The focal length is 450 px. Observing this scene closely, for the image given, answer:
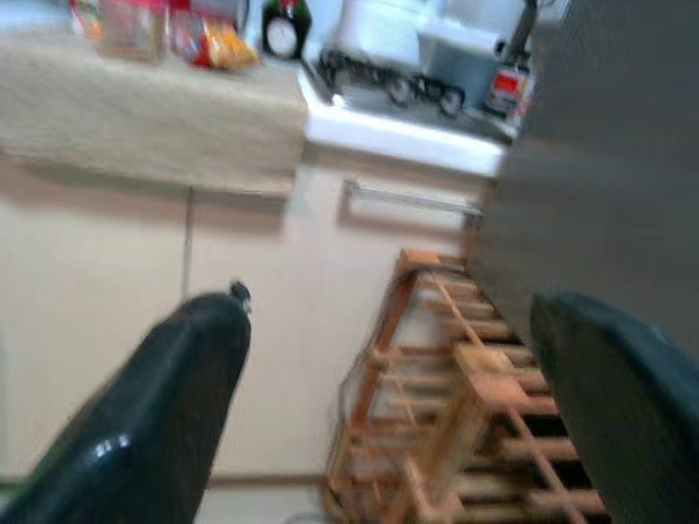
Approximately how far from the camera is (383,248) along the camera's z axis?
2.073 ft

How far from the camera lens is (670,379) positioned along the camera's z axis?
6.3 cm

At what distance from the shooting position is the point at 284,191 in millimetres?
531

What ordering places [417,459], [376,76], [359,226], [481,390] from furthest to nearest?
[376,76] → [359,226] → [417,459] → [481,390]

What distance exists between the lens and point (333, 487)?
83.7 centimetres

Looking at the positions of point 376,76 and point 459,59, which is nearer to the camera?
point 376,76

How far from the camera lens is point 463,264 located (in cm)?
64.2

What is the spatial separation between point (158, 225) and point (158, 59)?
19.1cm

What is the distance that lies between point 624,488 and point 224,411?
0.071 m

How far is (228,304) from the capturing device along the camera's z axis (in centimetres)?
9.0

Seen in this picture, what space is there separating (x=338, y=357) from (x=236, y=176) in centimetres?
35.8

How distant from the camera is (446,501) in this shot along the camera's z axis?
0.484m

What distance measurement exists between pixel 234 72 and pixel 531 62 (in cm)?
71.9

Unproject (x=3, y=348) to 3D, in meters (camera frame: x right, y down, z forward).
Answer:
(-0.477, 0.118, 0.599)

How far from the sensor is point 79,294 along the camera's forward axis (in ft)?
1.894

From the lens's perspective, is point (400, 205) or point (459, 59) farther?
point (459, 59)

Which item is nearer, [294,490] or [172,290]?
[172,290]

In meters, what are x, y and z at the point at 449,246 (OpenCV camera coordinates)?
(0.140, -0.023, 0.650)

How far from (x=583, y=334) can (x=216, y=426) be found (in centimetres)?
6.9

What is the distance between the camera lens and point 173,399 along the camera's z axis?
62 millimetres

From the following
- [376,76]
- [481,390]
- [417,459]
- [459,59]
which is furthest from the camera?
[459,59]

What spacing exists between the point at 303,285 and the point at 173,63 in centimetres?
32.2

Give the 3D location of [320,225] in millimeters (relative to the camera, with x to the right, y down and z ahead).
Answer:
(-44, -49, 593)
